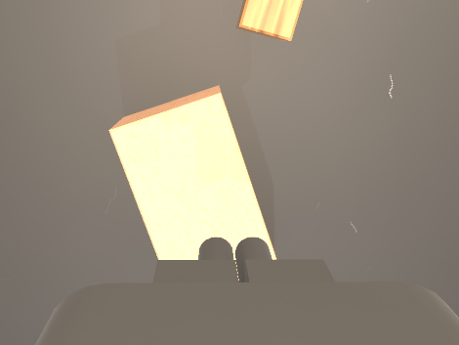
vertical gripper-frame offset to the cube at pixel (x=271, y=7)?
Answer: Up by 3 inches
Verify: TCP axis passes within 2 inches of the box at pixel (x=188, y=175). Yes or no?
Answer: Yes
Please give the three-axis offset from the jaws to the spot at pixel (x=12, y=70).
Answer: Left by 4 inches, up by 2 inches, forward by 2 inches
Give me the fingertip distance to the spot at pixel (x=450, y=160).
Answer: 4 inches
